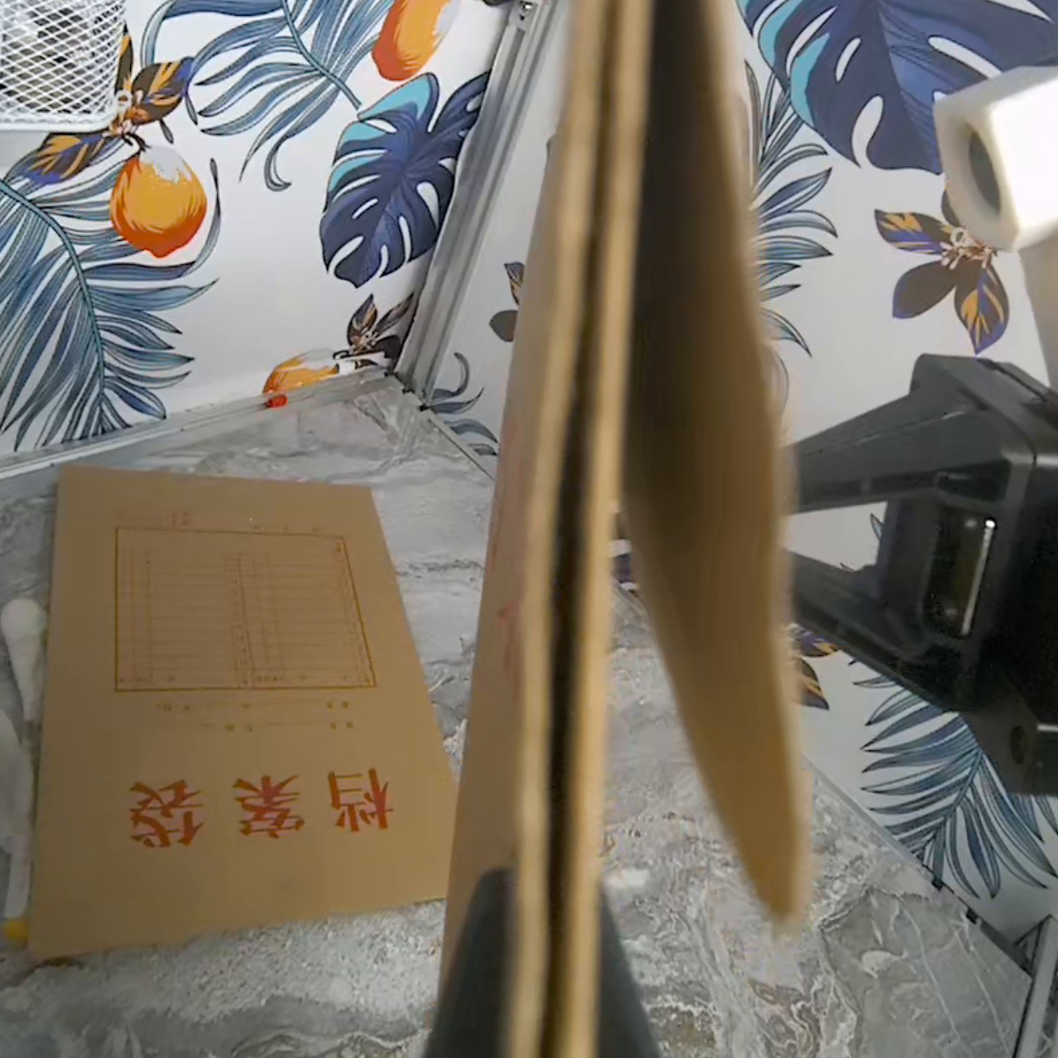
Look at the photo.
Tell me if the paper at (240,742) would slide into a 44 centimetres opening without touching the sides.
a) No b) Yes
b
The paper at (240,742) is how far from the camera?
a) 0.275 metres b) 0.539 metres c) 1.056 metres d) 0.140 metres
b
